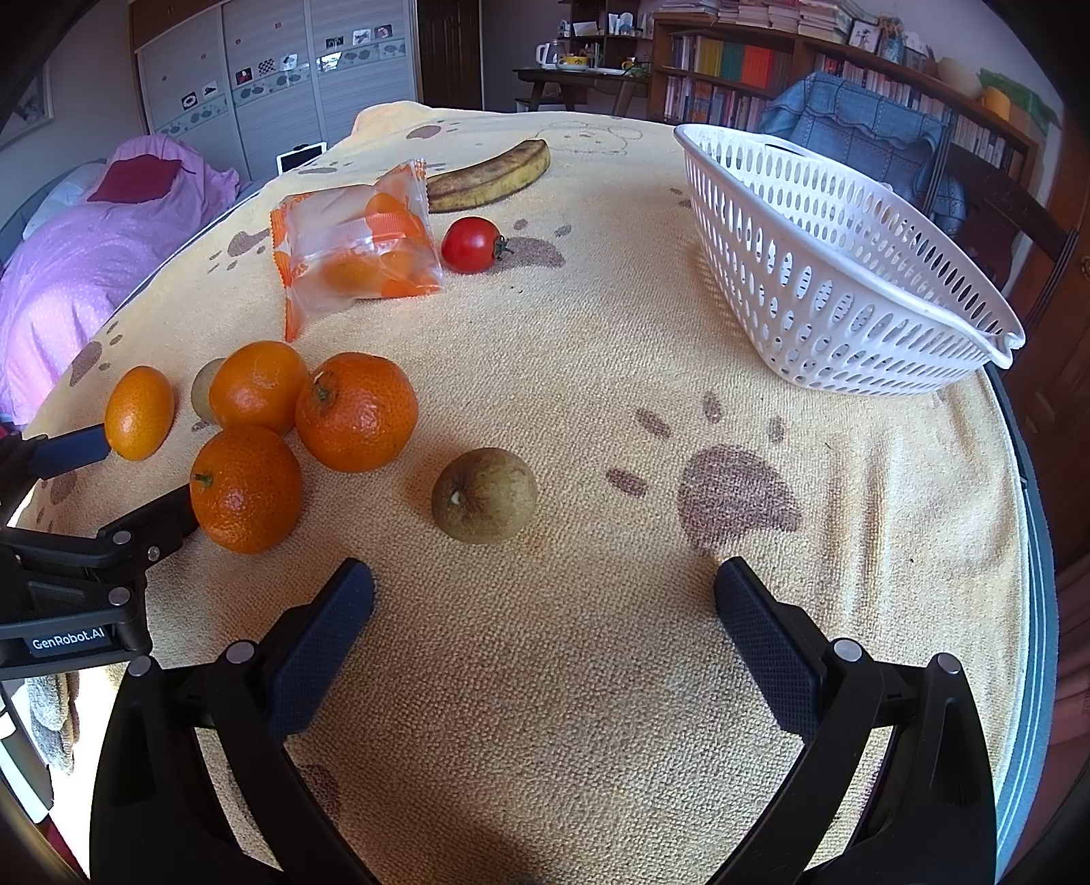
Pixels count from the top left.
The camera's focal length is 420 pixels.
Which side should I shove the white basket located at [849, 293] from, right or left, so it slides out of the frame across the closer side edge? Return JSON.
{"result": "left"}
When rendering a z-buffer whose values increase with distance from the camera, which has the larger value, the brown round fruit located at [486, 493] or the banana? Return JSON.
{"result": "the banana"}
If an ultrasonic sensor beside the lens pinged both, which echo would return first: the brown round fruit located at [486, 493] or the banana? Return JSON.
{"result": "the brown round fruit"}
